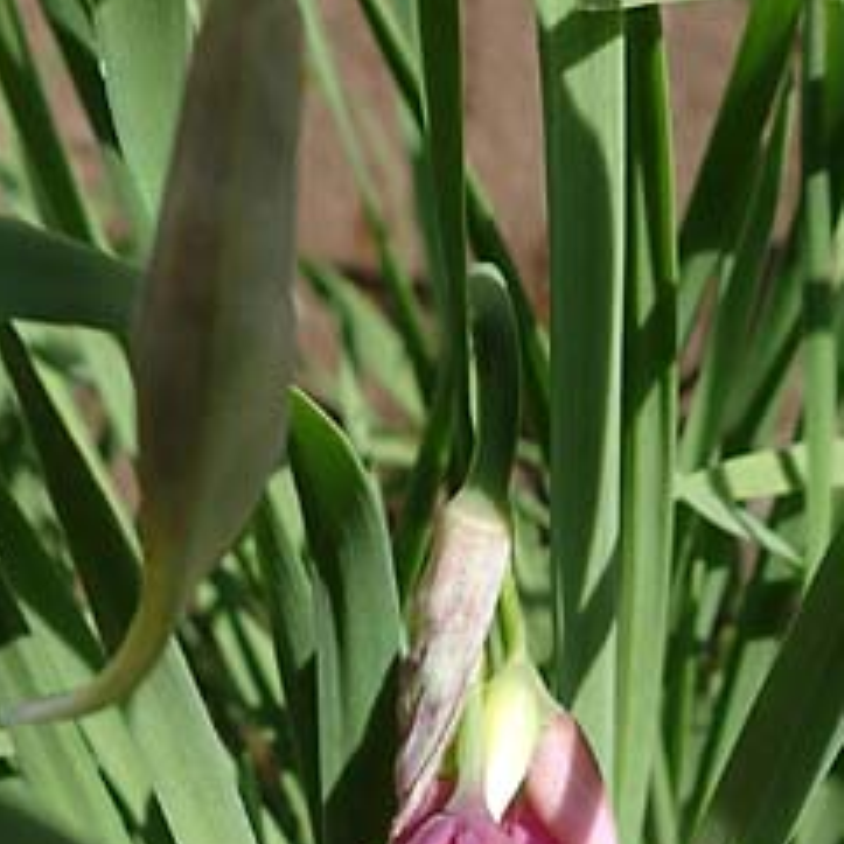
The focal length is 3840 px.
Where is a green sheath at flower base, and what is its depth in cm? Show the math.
Location: (460, 555)
Edge pixels: (404, 828), (502, 281)
Span in the image = sqrt((502 - 404)^2 + (828 - 281)^2) = 556 px
Actual span: about 5.3 cm
Distance = focal length * actual span / span in the image = 3840 * 5.3 / 556 = 36.6 cm
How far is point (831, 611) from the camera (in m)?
0.366
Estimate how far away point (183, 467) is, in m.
0.295
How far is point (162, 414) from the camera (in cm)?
29.4
